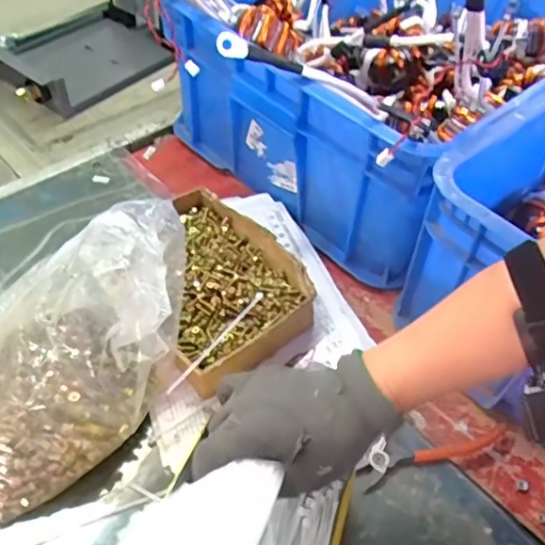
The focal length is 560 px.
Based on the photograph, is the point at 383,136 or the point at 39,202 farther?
the point at 39,202

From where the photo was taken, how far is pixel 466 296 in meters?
0.35

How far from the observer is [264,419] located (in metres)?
0.34

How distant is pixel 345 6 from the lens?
0.86 metres

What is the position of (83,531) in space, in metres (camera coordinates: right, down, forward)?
(-0.153, 0.210, 0.446)

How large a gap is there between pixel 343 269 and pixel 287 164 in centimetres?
13.8

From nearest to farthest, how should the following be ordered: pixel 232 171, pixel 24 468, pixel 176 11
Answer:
pixel 24 468 < pixel 176 11 < pixel 232 171

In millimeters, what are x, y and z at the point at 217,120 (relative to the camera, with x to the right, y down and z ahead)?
(-69, -192, 721)

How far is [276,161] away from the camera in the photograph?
2.206ft

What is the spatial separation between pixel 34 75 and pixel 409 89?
0.49 m

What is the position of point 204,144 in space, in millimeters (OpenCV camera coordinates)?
(-93, -175, 777)

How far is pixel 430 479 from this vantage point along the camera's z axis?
48.6 centimetres

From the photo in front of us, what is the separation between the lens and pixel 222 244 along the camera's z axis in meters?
0.62

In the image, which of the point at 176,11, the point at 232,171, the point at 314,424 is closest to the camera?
the point at 314,424

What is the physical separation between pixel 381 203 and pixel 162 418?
0.977 feet

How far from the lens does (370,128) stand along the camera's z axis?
51.7 cm

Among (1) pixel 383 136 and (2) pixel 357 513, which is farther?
(1) pixel 383 136

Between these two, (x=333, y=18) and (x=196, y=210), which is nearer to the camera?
(x=196, y=210)

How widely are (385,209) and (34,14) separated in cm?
76.8

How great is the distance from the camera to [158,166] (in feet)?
2.56

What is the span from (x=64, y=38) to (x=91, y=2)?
127mm

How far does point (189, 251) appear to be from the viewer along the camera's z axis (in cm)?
62.1
